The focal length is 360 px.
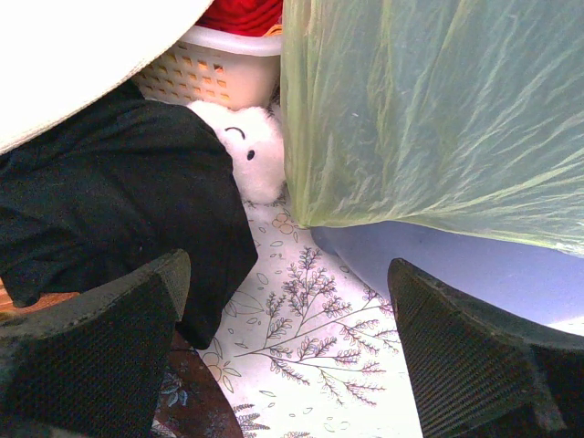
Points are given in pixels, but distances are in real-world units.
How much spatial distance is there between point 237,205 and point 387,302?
4.70 inches

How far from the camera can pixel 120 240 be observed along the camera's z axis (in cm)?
16.7

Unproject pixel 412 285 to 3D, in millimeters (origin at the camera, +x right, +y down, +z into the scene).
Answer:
(42, 21, 122)

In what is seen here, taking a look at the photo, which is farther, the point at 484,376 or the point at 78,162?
the point at 78,162

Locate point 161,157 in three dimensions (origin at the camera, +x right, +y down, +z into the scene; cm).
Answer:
(-7.3, -3.8, 19.7)

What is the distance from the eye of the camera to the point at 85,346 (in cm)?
7.7

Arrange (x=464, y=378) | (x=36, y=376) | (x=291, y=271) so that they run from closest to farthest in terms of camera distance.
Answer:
1. (x=36, y=376)
2. (x=464, y=378)
3. (x=291, y=271)

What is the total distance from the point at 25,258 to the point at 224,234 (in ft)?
0.313

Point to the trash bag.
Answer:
[438,109]

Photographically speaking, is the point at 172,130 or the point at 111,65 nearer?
the point at 111,65

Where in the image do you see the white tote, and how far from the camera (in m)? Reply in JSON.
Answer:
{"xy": [64, 55], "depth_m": 0.160}

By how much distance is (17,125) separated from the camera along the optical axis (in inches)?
6.27

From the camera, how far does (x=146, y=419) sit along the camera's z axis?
0.366 feet

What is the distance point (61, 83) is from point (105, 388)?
14.2cm

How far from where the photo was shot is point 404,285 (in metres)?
0.130

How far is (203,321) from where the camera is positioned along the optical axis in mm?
184

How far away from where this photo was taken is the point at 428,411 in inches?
4.20

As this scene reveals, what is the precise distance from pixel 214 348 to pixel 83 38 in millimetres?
173

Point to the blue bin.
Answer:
[456,269]

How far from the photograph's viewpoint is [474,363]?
0.265 feet
